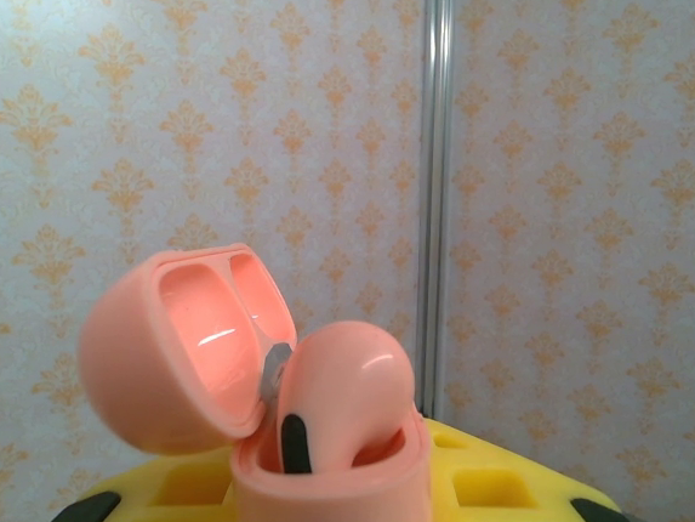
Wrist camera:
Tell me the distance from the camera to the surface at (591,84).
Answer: 61.8 cm
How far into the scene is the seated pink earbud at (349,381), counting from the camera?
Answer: 6.7 cm
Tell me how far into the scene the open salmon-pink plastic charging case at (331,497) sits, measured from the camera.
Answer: 5.3 cm
